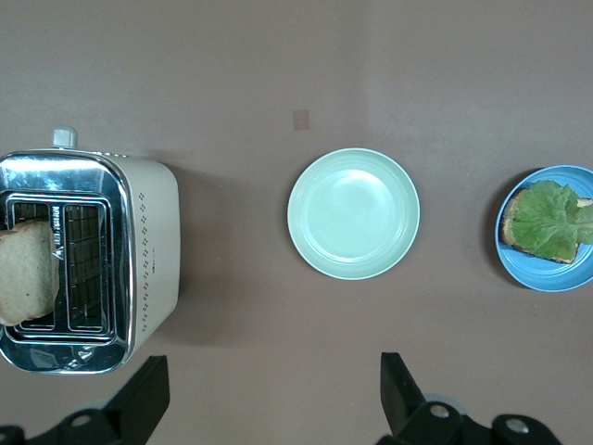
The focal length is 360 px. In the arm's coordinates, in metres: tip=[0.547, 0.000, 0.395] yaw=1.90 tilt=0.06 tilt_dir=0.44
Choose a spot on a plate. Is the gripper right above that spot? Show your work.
Plate: at (353, 203)
Where the gripper would land: (291, 230)
Gap right in the image ≈ 0.096 m
Gap up in the image ≈ 0.038 m
Image right, in the arm's axes = (cos(yaw), sin(yaw)) = (cos(1.90), sin(1.90)) = (-0.323, 0.946)
Image up, in the arm's axes = (-sin(yaw), cos(yaw)) = (-0.946, -0.323)
Move = gap right · image right + gap up · image up = 0.096 · (-0.323, 0.946) + 0.038 · (-0.946, -0.323) = (-0.067, 0.079) m
New position = tip + move = (0.547, 0.000) + (-0.067, 0.079) = (0.480, 0.079) m
Length of the move = √((-0.067)² + 0.079²) = 0.104 m
Lined up (within 0.02 m)? 0.104 ≥ 0.02, so no
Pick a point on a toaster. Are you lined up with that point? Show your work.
Toaster: at (109, 206)
Where the gripper would land: (291, 230)
Gap right in the image ≈ -0.186 m
Gap up in the image ≈ 0.054 m
Image right, in the arm's axes = (cos(yaw), sin(yaw)) = (cos(1.90), sin(1.90)) = (-0.323, 0.946)
Image up, in the arm's axes = (-sin(yaw), cos(yaw)) = (-0.946, -0.323)
Move = gap right · image right + gap up · image up = -0.186 · (-0.323, 0.946) + 0.054 · (-0.946, -0.323) = (0.009, -0.193) m
New position = tip + move = (0.547, 0.000) + (0.009, -0.193) = (0.556, -0.193) m
Length of the move = √(0.009² + (-0.193)²) = 0.193 m
Lined up (within 0.02 m)? 0.193 ≥ 0.02, so no
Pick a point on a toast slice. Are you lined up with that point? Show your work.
Toast slice: at (30, 275)
Where the gripper would land: (291, 230)
Gap right in the image ≈ -0.273 m
Gap up in the image ≈ -0.017 m
Image right, in the arm's axes = (cos(yaw), sin(yaw)) = (cos(1.90), sin(1.90)) = (-0.323, 0.946)
Image up, in the arm's axes = (-sin(yaw), cos(yaw)) = (-0.946, -0.323)
Move = gap right · image right + gap up · image up = -0.273 · (-0.323, 0.946) + (-0.017) · (-0.946, -0.323) = (0.104, -0.253) m
New position = tip + move = (0.547, 0.000) + (0.104, -0.253) = (0.651, -0.253) m
Length of the move = √(0.104² + (-0.253)²) = 0.274 m
Lined up (within 0.02 m)? 0.274 ≥ 0.02, so no
